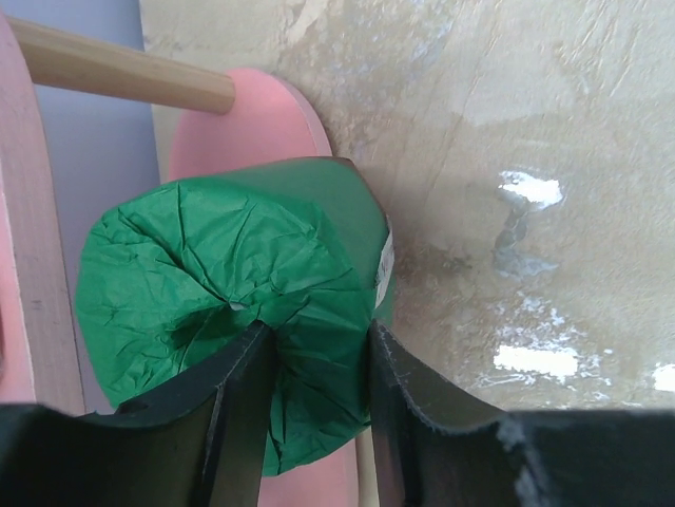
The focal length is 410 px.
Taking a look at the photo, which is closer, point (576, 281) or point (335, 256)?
point (335, 256)

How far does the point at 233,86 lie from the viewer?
29.8 cm

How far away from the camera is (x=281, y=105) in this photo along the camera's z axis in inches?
10.86

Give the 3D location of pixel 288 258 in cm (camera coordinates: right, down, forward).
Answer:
(-1.6, 0.0, 12.1)

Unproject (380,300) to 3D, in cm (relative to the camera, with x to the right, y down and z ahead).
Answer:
(1.2, 1.5, 13.9)

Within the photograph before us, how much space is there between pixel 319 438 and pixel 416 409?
8.3cm

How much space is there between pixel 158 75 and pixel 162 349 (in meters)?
0.192

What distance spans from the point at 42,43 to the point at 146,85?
0.057 m

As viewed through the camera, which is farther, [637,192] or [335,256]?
[637,192]

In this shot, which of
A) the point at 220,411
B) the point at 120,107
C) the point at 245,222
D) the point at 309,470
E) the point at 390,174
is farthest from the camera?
the point at 120,107

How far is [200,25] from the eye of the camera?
1.174ft

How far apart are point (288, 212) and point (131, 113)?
39.0 centimetres

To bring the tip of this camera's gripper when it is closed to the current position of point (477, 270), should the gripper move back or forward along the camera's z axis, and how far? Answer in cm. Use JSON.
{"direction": "forward", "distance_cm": 9.2}

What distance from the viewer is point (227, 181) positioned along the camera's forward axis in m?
0.123

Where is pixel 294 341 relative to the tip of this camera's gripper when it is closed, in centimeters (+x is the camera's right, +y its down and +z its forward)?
(-0.7, 0.2, -1.9)

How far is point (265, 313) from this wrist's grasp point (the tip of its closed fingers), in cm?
2.7

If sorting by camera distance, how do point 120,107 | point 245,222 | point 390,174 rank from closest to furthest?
point 245,222 < point 390,174 < point 120,107

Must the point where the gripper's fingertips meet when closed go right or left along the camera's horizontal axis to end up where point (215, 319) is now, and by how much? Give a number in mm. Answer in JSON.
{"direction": "left", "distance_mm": 34}

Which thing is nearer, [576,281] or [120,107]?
[576,281]

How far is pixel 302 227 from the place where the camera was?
119mm

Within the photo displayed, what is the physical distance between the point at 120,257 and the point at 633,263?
0.718 ft

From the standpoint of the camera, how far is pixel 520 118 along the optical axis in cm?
21.6

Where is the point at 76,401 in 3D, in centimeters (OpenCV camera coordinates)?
(-10.0, 5.4, 15.2)

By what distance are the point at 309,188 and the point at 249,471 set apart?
3.38 inches

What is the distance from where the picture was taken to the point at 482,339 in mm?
243

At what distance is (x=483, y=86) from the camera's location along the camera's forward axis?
8.85 inches

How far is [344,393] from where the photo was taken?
0.134 meters
